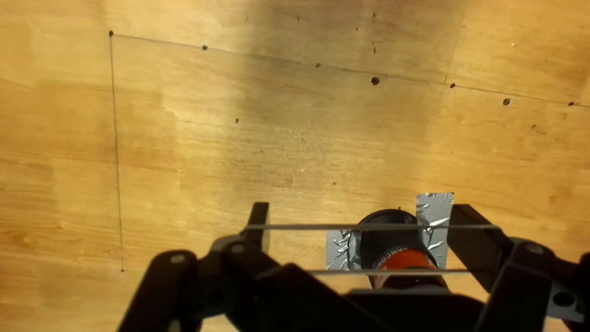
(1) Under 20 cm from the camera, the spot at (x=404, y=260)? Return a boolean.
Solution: False
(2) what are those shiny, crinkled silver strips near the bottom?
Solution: they look like pieces of duct tape.
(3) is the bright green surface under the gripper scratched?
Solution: the surface isn't green, it's a yellowish-brown wood with some marks and holes in it.
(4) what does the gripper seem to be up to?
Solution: reaching for or gripping a black and orange cylinder
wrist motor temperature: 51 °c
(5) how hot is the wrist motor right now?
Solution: 51 °c
